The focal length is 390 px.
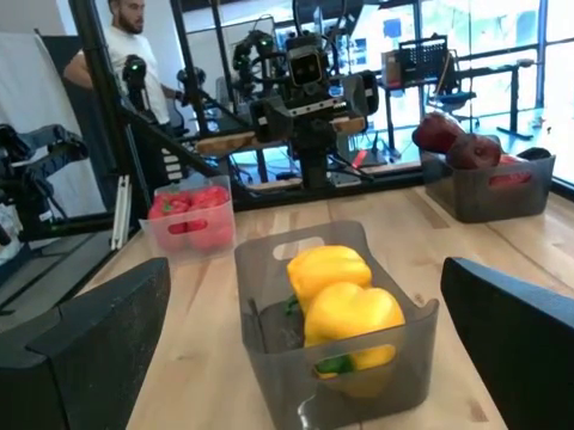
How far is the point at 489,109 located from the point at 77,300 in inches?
188.78

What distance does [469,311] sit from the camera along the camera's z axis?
9.6 centimetres

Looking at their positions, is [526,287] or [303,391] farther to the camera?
[303,391]

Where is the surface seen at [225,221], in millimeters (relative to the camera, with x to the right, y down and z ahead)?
(-93, 10, 588)

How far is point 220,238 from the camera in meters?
0.593

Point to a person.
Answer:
(154,80)

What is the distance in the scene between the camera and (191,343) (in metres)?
0.398

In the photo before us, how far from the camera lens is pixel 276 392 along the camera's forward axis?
258 mm

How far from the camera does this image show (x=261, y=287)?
432 millimetres

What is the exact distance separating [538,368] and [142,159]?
82.8 cm

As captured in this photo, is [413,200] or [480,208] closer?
[480,208]

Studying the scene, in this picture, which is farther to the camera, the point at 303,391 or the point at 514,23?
the point at 514,23

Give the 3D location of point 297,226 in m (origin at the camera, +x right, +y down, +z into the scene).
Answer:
(0.017, 0.019, 0.656)

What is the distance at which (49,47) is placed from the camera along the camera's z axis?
342.1 cm

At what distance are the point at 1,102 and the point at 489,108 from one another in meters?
4.539

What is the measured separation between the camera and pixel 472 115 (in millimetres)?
4133

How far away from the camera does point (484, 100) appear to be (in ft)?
13.622

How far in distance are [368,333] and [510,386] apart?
0.570 ft
